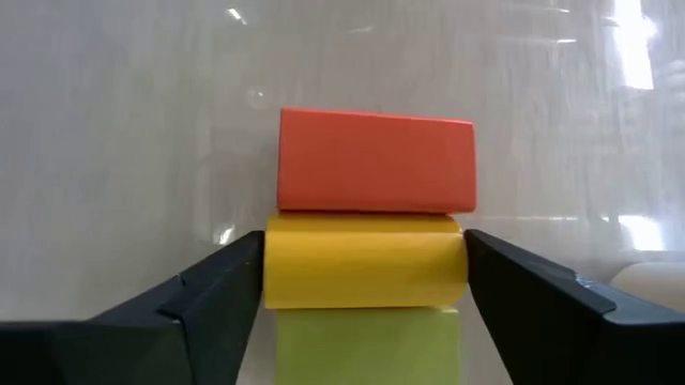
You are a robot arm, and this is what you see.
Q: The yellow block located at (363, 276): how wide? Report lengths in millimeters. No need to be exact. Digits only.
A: 26
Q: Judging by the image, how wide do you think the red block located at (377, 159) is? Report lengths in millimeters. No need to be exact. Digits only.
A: 28
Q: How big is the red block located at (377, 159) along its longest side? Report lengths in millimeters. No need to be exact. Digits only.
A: 57
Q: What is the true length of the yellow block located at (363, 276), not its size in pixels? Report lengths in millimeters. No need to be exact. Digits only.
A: 57
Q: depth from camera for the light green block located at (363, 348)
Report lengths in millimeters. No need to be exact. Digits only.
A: 102
